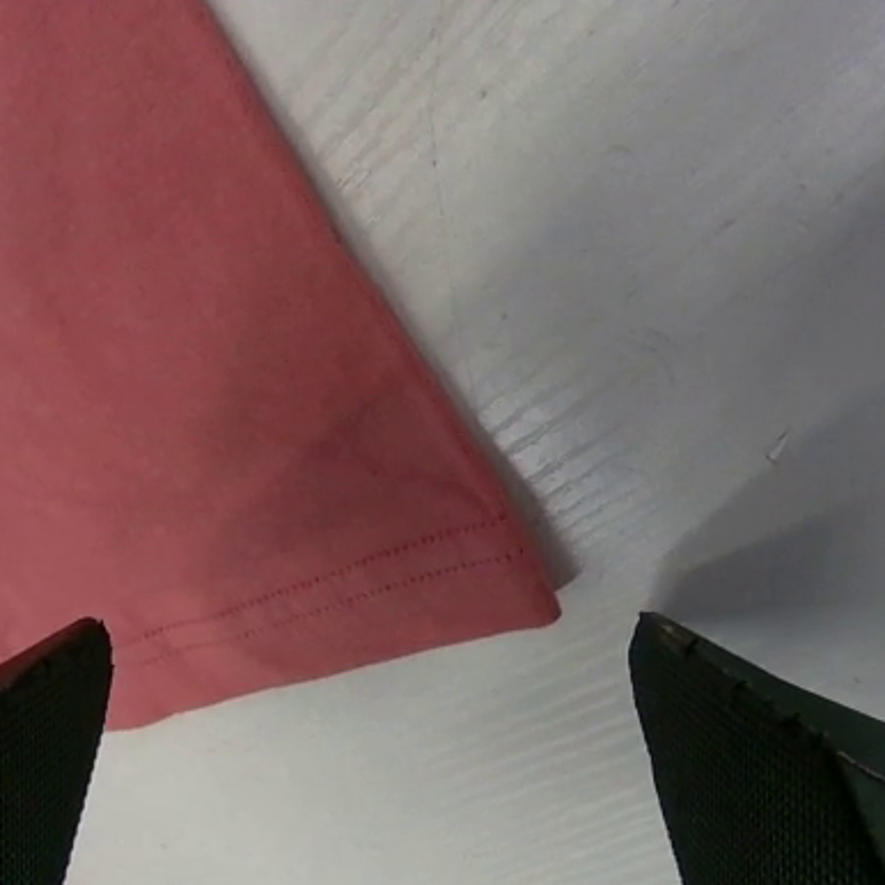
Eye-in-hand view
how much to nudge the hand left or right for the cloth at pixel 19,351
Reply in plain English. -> Measured left/right from the fingertips, the cloth at pixel 19,351 sits 6.8 centimeters left.
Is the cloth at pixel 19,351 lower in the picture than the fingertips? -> No.
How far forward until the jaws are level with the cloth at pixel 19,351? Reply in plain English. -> The forward distance from the fingertips along the gripper's axis to the cloth at pixel 19,351 is 5.2 centimeters.
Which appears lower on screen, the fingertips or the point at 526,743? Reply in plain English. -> In the 2D image, the point at 526,743 appears lower than the fingertips.
